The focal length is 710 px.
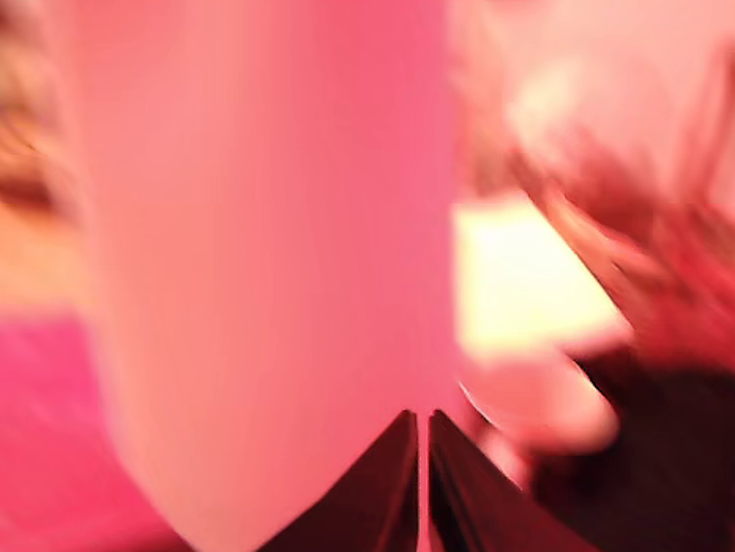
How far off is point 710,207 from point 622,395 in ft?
0.774

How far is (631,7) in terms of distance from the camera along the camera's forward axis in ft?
2.196

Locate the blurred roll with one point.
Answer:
[259, 216]

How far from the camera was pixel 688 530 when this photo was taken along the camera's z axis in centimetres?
34.0

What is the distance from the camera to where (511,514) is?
0.090 meters

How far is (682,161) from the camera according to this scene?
2.223 feet

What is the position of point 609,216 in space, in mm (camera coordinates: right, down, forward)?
(210, -51, 608)

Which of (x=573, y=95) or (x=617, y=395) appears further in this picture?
(x=573, y=95)

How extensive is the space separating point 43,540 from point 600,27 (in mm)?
631

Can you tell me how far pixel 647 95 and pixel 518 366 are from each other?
1.285 feet

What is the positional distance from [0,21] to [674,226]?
0.725 meters

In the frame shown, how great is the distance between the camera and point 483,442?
0.374m

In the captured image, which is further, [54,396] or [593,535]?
[54,396]

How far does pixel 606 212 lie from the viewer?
607mm

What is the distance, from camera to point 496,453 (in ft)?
1.194

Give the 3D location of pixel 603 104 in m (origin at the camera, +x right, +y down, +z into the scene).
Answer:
(0.237, -0.172, 0.709)

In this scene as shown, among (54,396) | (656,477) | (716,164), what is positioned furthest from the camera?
(716,164)

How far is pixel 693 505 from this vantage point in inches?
14.01
